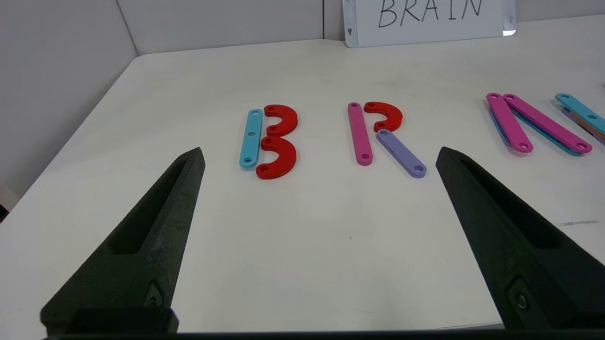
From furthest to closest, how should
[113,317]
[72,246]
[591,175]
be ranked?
[591,175] → [72,246] → [113,317]

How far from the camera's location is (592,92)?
16.85 inches

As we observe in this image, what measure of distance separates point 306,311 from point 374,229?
3.77 inches

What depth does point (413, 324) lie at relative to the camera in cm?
21.6

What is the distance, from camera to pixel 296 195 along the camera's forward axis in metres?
0.316

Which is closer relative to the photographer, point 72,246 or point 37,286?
point 37,286

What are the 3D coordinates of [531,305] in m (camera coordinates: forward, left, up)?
(0.073, -0.056, -0.033)

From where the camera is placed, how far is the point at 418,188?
0.314m

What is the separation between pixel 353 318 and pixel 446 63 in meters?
0.478

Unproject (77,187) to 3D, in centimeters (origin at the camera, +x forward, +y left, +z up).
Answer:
(34.7, 25.5, -2.3)

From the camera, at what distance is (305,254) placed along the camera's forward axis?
0.868 feet

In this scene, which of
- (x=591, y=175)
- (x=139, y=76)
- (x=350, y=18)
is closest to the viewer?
(x=591, y=175)

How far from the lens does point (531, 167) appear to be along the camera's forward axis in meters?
0.326

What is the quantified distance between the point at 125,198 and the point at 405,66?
0.474m

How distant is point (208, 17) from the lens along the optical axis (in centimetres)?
61.2

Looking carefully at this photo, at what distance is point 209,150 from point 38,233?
189 mm

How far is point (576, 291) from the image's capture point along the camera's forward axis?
0.209 feet

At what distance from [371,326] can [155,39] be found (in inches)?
26.18

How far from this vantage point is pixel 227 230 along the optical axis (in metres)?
0.288

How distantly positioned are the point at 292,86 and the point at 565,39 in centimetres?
53.4

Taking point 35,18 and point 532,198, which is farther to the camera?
point 35,18

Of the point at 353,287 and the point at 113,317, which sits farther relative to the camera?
the point at 353,287

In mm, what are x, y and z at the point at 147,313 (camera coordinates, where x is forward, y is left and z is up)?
(61, 31, -30)
